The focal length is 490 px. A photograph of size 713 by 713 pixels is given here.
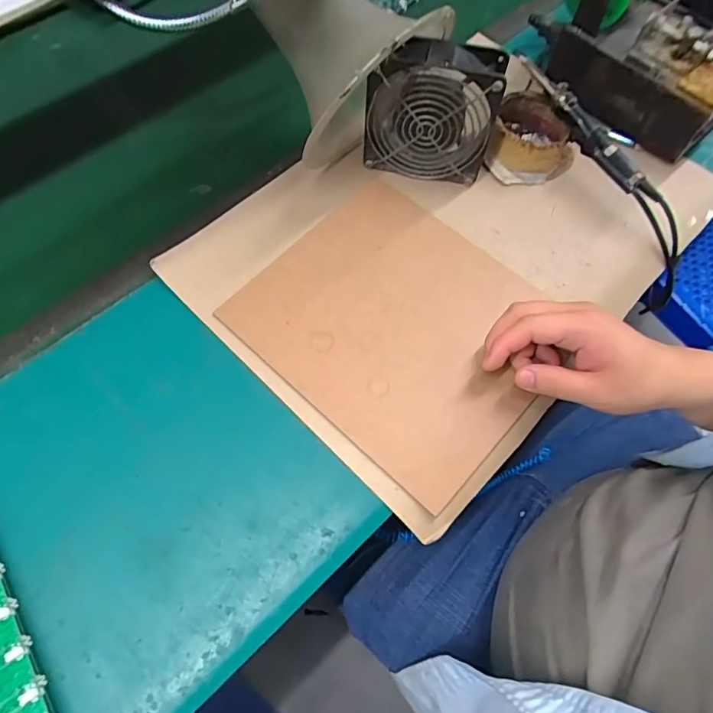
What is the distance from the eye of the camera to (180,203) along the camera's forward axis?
1.676ft

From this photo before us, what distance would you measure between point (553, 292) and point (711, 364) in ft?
0.454

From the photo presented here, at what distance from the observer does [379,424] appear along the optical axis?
0.404 meters

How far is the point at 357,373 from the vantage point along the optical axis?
1.389 feet

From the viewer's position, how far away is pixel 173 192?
0.517m

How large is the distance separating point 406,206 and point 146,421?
31.7 cm

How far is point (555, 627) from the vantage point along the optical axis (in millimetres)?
349

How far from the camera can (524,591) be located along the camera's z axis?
1.318 ft

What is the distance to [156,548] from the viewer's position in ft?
1.195

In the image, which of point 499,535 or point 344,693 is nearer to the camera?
point 499,535

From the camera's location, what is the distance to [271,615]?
0.351 m

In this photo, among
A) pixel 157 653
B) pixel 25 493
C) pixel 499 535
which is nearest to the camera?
pixel 157 653

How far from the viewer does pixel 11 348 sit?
0.428m

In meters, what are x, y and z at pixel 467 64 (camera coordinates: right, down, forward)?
(0.099, -0.259, 0.437)

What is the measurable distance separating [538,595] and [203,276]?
392 millimetres

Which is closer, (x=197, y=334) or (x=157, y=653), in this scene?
(x=157, y=653)

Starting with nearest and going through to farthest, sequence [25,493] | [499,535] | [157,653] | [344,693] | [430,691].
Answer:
[157,653], [25,493], [430,691], [499,535], [344,693]

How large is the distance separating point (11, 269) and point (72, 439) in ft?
0.667

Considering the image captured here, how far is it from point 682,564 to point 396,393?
0.225 metres

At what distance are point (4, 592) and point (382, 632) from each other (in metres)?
0.334

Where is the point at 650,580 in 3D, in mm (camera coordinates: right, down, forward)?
(189, 144, 315)

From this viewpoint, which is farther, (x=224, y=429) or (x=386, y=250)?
(x=386, y=250)

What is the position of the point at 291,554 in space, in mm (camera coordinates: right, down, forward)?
(-49, 147, 366)
